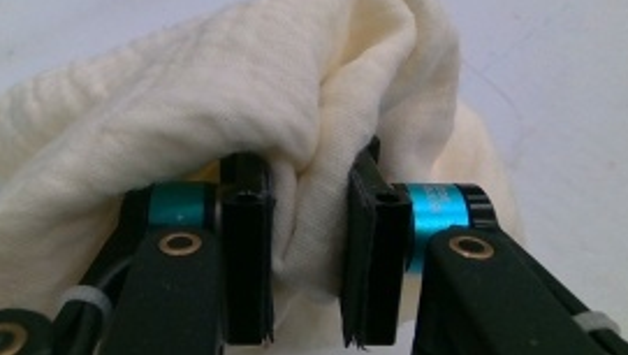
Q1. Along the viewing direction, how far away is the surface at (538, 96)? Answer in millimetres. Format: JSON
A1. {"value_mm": 260}

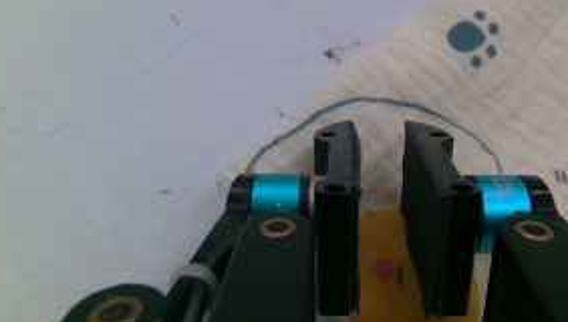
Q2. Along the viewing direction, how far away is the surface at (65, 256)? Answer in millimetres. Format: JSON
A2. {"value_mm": 120}

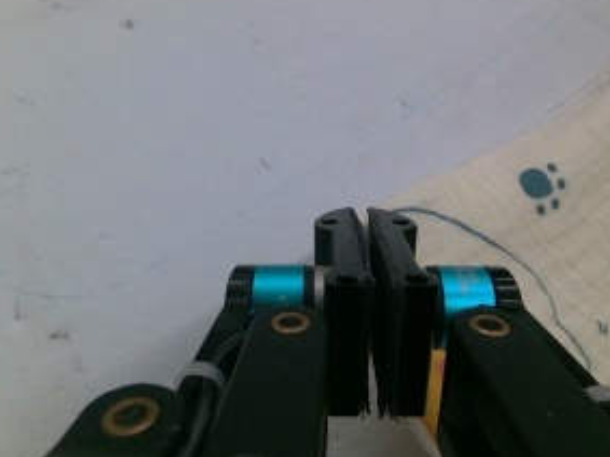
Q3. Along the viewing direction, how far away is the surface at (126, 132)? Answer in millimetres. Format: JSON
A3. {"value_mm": 171}

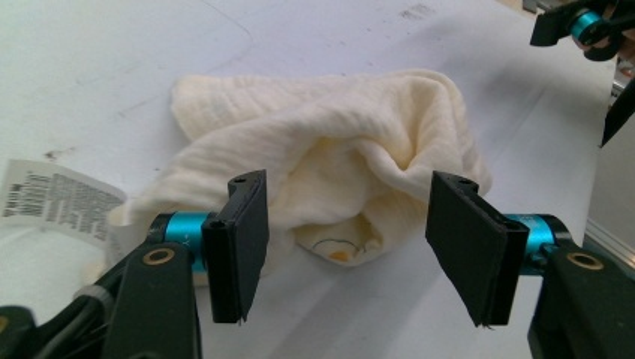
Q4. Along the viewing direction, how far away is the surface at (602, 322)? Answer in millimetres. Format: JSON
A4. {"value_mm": 52}

